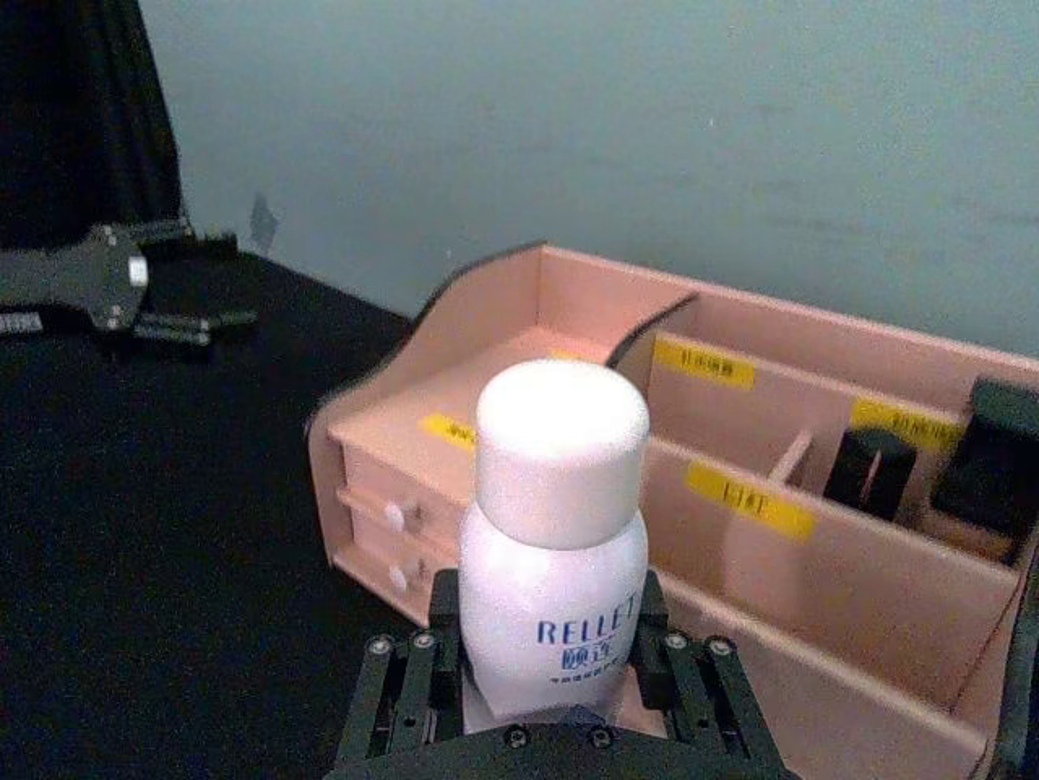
Taking depth into account, the bottle at <554, 528> and the rounded cap at <560, 423> are 2 cm apart.
The real width of the rounded cap at <560, 423> is roughly 3 cm.
